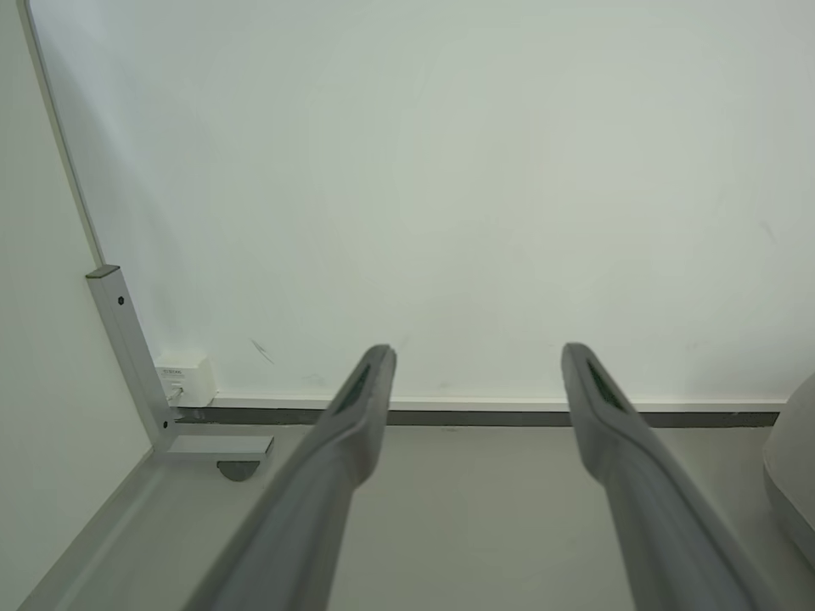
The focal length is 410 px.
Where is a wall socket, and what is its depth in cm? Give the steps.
Position in the image: (182, 367)
Edge pixels: (186, 352), (186, 406)
Size in pixels = 406 - 352 = 54 px
Real size ~ 10.0 cm
Depth = focal length * real size / size in pixels = 410 * 10.0 / 54 = 75.9 cm
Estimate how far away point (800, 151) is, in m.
0.624
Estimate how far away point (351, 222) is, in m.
0.654
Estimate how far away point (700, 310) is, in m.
0.746
